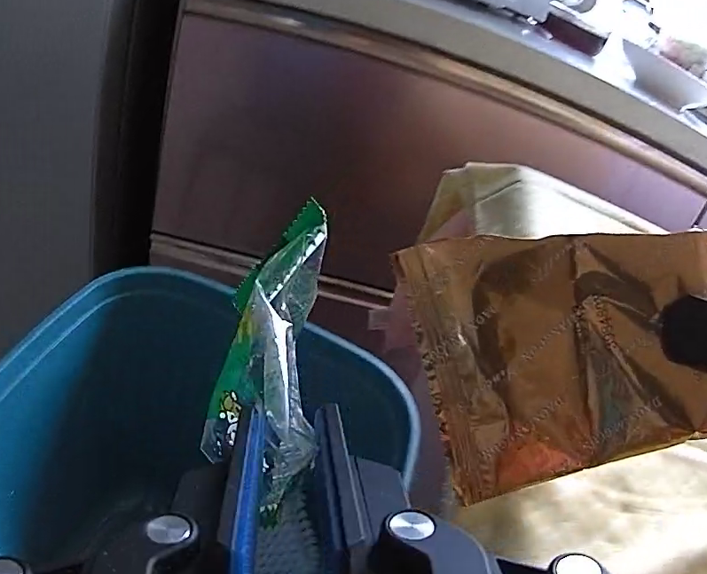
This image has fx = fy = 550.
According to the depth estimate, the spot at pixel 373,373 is 11 inches from the camera.
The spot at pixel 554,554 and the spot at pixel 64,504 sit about 11 inches from each other.
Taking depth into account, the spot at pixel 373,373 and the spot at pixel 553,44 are 22 inches apart.
